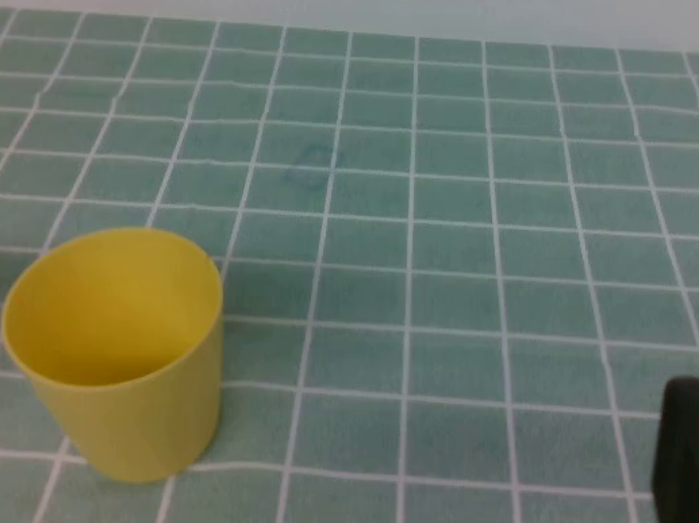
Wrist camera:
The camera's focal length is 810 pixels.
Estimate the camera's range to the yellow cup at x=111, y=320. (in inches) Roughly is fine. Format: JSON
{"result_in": 14}
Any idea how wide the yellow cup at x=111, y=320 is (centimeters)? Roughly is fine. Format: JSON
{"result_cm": 7}
